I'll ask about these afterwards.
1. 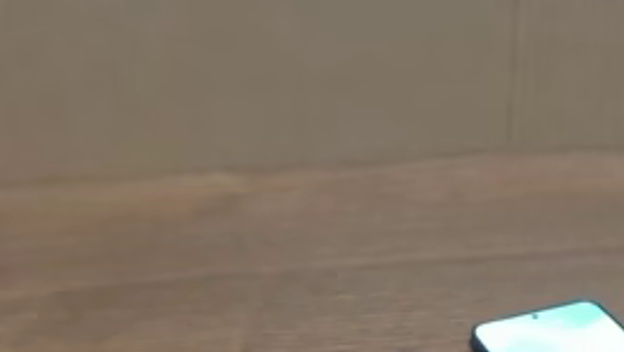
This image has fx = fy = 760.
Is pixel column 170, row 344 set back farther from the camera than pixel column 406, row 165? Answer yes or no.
No.
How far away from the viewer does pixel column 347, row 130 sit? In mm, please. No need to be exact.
613mm.
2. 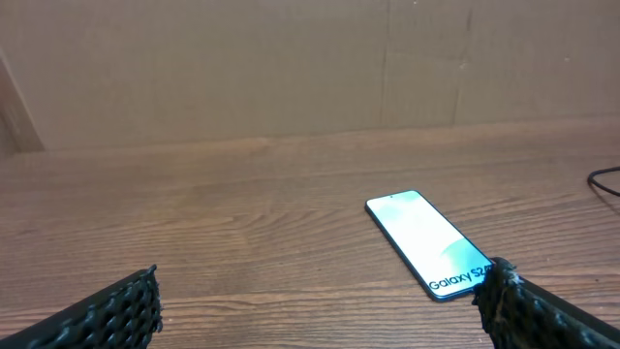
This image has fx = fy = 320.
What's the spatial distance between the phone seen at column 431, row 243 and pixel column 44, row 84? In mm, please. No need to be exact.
675mm.
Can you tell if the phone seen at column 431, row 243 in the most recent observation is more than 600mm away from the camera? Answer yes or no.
No.
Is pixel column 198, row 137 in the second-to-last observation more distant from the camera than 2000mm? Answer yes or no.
No.
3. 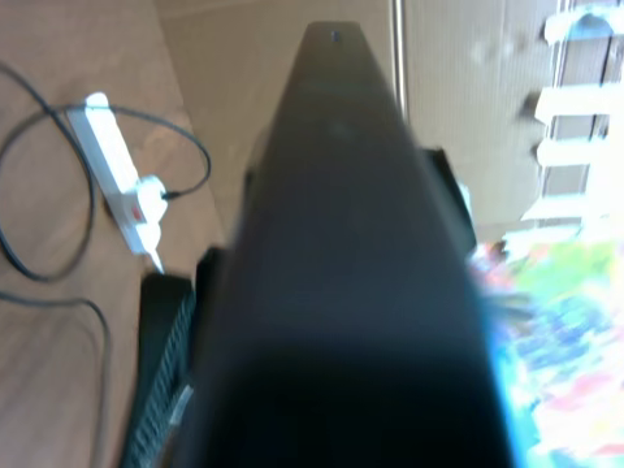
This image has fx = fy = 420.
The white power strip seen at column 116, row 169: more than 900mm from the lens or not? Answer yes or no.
No.
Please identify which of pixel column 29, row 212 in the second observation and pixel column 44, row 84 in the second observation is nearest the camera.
Pixel column 29, row 212 in the second observation.
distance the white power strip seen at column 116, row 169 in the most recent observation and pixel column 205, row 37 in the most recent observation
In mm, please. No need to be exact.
409mm.
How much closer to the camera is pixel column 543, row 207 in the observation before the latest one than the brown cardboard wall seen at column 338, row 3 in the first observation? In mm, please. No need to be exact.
195mm.
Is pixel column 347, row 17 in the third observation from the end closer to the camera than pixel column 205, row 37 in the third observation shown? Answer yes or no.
Yes.
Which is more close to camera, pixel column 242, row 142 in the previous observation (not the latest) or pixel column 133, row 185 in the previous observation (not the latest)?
Pixel column 133, row 185 in the previous observation (not the latest).
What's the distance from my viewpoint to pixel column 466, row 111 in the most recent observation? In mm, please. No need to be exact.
861mm.
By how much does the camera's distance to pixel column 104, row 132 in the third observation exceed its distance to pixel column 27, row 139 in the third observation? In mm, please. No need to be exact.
94mm.
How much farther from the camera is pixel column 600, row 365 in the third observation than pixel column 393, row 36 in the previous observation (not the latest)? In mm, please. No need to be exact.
728mm.
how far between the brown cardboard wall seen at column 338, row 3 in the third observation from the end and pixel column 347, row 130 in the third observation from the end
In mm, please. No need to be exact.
97mm.
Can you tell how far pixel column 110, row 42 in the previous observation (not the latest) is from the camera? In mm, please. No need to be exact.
523mm.
